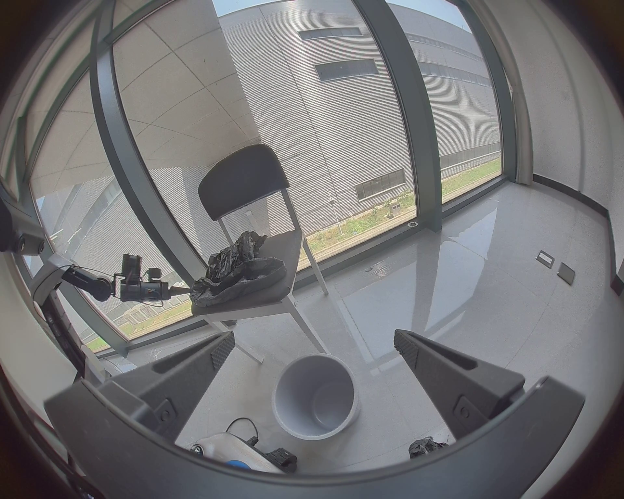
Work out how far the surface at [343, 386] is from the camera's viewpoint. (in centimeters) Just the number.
49.8
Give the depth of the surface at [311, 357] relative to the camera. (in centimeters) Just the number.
42.4
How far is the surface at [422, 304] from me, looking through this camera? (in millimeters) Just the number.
655
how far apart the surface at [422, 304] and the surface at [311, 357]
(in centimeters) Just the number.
55.7
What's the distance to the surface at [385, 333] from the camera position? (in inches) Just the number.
24.5
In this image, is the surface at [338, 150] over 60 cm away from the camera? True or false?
true
